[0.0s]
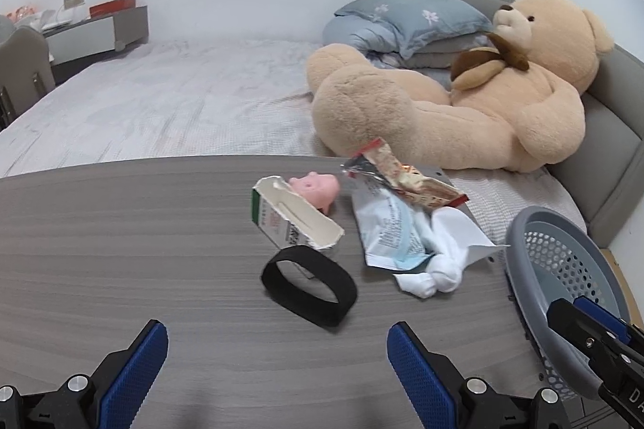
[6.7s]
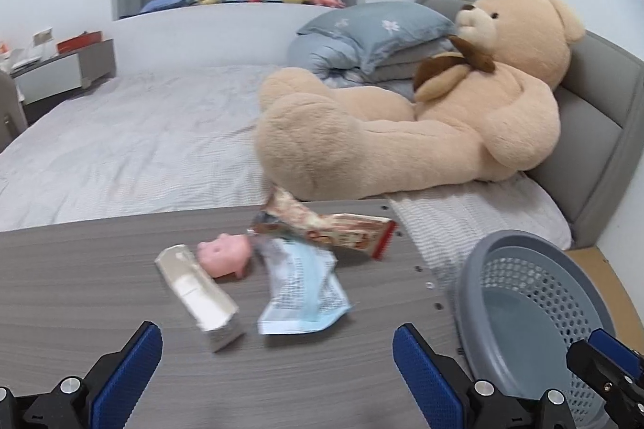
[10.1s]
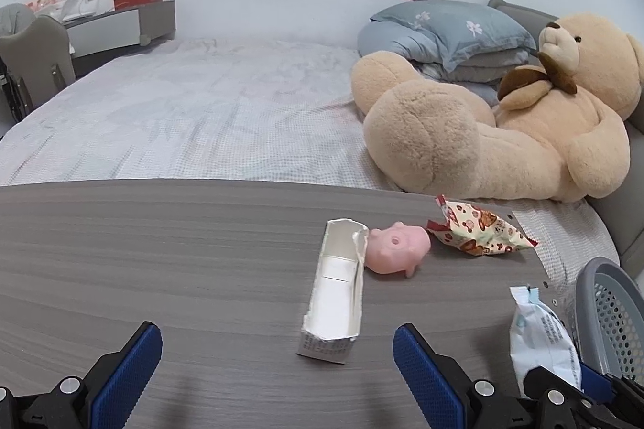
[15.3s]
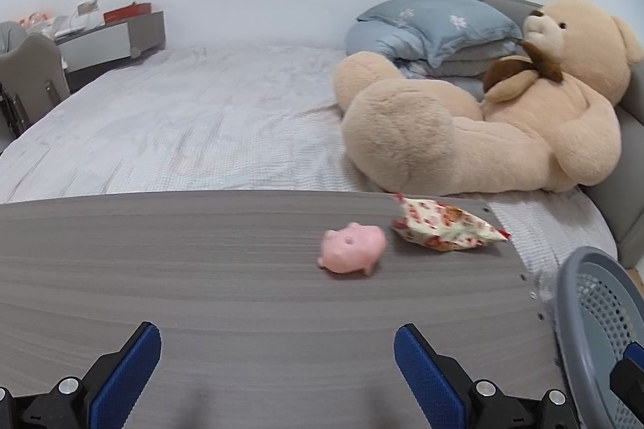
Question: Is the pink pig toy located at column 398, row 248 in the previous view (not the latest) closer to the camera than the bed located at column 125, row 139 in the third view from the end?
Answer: Yes

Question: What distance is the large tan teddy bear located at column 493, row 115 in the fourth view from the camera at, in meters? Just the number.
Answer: 0.573

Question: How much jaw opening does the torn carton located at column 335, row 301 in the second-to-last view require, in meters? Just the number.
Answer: 0.027

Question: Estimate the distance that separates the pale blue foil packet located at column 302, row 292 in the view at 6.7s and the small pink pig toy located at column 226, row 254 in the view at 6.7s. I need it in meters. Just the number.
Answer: 0.074

